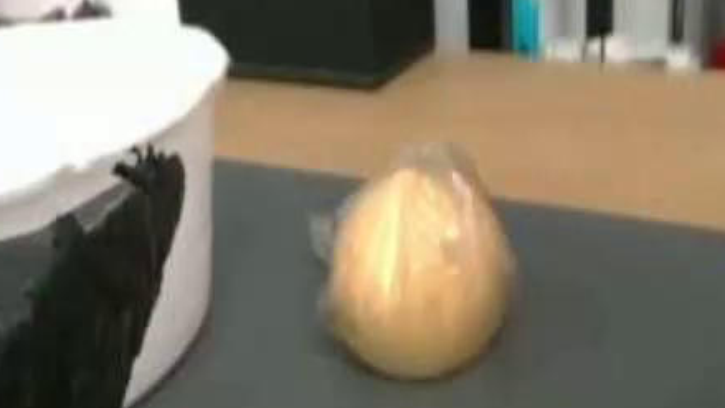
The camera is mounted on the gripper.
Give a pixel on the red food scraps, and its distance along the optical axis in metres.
not in this picture
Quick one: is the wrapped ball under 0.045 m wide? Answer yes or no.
no
